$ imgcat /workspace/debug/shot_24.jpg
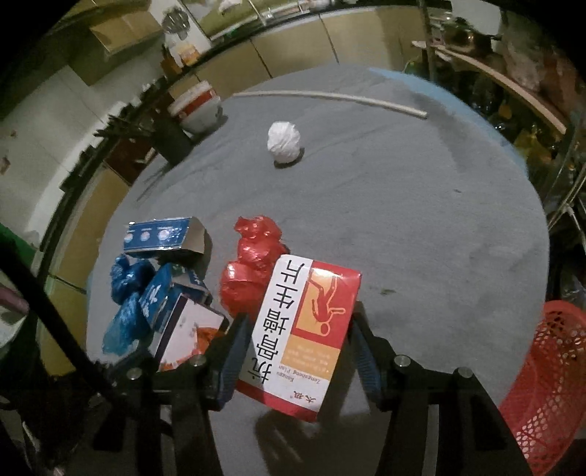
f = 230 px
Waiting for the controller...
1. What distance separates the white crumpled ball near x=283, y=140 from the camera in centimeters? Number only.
25
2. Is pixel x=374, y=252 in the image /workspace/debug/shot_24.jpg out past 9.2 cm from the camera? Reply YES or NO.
YES
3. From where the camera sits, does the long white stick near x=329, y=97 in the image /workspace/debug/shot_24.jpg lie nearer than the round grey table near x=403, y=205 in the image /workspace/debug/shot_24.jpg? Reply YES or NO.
NO
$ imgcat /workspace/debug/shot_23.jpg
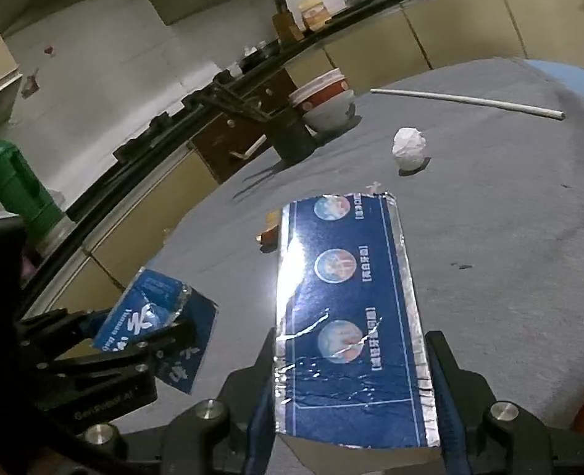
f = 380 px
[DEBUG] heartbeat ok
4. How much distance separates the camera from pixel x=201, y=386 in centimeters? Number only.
36
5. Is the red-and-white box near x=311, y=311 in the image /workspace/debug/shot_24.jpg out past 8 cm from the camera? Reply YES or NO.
YES
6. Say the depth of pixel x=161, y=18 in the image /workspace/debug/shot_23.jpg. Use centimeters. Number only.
163
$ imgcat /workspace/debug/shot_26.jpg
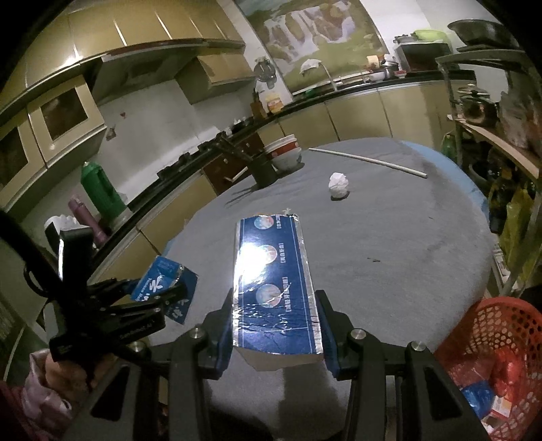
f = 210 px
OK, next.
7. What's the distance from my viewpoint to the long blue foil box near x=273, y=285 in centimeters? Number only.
11
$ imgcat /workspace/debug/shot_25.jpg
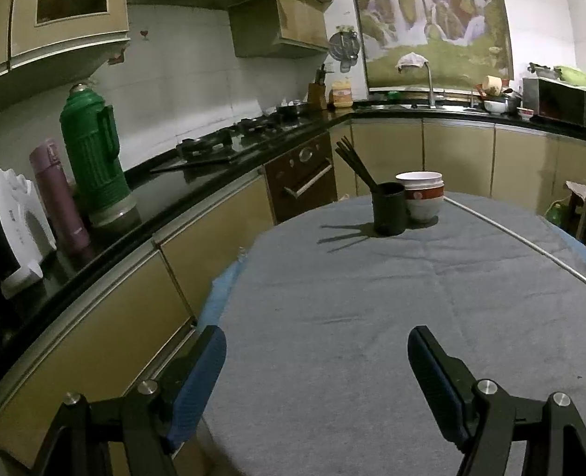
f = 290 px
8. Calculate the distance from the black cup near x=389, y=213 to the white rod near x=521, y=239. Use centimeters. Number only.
33
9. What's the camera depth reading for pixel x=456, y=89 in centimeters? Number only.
162
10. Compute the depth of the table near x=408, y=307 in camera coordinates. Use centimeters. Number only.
42
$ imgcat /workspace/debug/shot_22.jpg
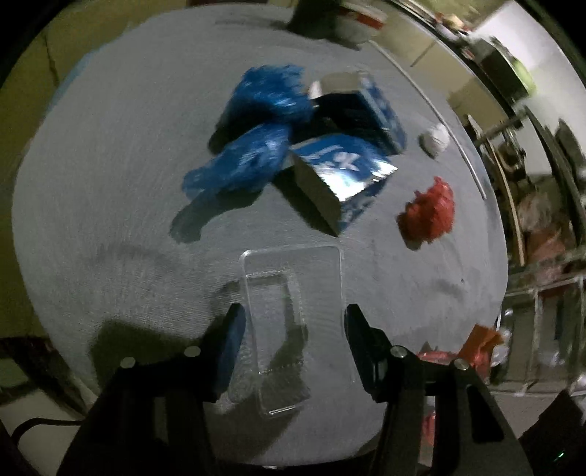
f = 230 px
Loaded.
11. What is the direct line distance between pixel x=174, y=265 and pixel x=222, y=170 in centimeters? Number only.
7
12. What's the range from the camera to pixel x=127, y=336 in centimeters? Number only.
11
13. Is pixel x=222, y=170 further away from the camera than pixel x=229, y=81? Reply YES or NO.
NO
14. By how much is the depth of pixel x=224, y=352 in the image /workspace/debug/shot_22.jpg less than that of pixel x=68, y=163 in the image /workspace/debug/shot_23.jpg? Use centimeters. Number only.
118
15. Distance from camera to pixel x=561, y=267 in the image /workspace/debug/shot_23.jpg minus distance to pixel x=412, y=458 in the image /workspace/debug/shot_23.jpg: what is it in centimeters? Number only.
13
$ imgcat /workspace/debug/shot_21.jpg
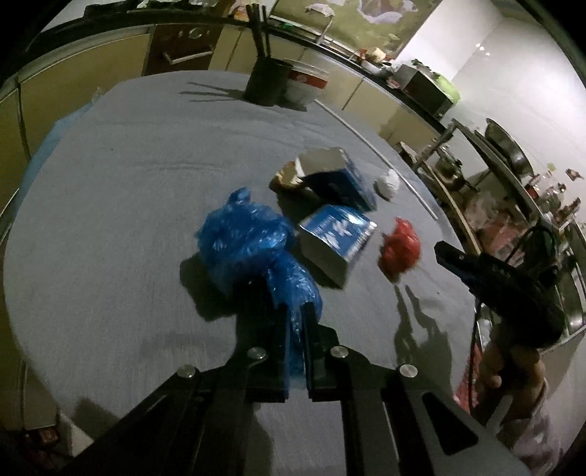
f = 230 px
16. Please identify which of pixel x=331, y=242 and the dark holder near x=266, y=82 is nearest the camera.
pixel x=331, y=242
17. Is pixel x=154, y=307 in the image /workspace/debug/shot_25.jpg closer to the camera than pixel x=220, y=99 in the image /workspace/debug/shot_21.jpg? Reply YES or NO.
NO
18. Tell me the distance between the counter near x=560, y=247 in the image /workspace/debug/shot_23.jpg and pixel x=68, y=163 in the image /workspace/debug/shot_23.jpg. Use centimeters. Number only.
150
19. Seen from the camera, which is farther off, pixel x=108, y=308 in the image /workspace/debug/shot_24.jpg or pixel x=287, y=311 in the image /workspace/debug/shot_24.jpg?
pixel x=108, y=308 in the image /workspace/debug/shot_24.jpg
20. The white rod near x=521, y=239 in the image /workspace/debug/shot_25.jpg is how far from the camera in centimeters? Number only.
50
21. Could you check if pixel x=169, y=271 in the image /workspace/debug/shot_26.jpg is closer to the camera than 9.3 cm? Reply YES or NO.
NO
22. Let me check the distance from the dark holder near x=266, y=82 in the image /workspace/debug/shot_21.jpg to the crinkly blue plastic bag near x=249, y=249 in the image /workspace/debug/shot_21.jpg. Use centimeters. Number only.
41
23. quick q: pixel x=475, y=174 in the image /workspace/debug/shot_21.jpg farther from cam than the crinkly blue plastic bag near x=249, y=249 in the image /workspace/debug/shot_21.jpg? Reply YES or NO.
YES
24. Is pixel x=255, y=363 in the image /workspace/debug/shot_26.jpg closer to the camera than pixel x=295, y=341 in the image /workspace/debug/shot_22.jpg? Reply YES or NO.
YES
